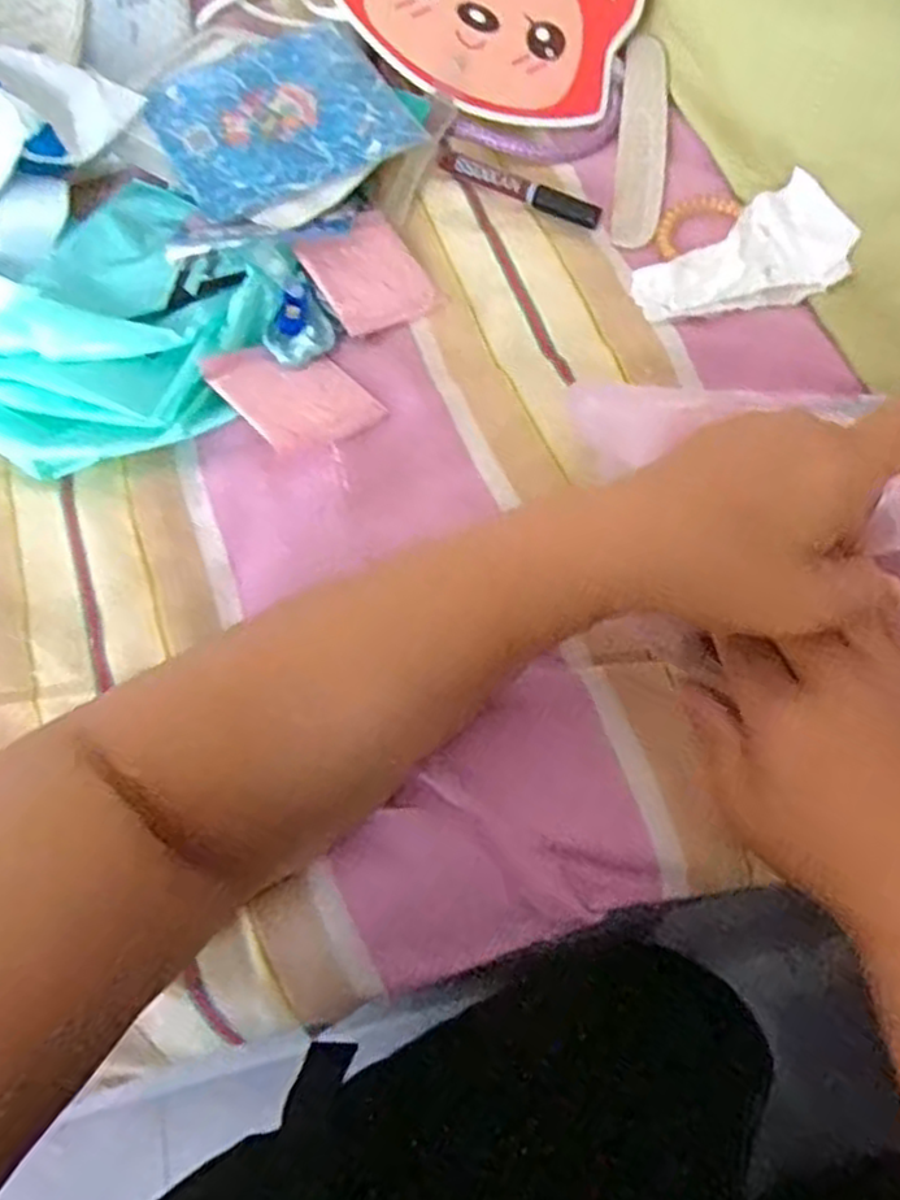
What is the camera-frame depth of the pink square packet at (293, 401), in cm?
41.3
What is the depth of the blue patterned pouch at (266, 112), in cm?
48.2
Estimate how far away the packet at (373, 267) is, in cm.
45.3
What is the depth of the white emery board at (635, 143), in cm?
49.9
